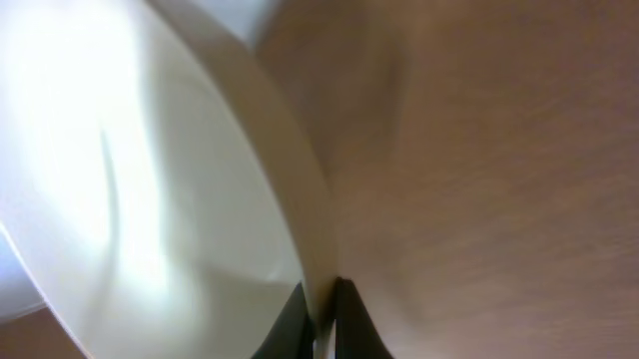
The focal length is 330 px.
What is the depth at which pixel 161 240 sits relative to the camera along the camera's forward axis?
0.538 ft

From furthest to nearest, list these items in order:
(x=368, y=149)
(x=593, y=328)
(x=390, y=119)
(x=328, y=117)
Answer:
1. (x=328, y=117)
2. (x=368, y=149)
3. (x=390, y=119)
4. (x=593, y=328)

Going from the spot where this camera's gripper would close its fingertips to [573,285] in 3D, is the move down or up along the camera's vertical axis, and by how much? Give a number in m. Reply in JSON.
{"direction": "down", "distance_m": 0.028}

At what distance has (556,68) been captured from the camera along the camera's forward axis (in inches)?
6.83

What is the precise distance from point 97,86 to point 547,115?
230 millimetres

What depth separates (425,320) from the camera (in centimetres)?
26.8

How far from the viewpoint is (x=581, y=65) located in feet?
0.544

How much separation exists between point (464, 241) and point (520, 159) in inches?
2.74

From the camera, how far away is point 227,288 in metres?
0.154

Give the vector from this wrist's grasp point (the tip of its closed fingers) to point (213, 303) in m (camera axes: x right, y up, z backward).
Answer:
(-0.050, -0.026, -0.063)

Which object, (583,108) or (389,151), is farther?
(389,151)

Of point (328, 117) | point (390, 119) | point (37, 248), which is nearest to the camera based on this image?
point (37, 248)

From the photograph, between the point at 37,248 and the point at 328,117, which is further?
the point at 328,117

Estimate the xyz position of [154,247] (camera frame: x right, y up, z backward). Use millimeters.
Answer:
(-84, -36, -166)

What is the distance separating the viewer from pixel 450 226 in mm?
235

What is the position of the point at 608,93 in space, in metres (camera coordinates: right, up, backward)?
(0.146, 0.043, -0.161)

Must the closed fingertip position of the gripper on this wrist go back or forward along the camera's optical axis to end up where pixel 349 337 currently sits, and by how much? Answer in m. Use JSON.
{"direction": "back", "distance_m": 0.033}

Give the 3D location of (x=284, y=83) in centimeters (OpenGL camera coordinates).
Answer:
(-3.4, 9.9, -33.7)

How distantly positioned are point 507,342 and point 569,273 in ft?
0.227

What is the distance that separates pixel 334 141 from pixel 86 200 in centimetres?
19.7

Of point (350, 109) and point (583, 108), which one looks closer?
point (583, 108)

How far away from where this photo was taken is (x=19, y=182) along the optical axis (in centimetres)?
16.2

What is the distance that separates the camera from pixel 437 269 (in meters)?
0.250

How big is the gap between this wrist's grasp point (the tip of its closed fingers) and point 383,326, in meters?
0.241

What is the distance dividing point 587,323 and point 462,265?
0.073m

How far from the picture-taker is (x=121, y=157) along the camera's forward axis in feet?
0.515
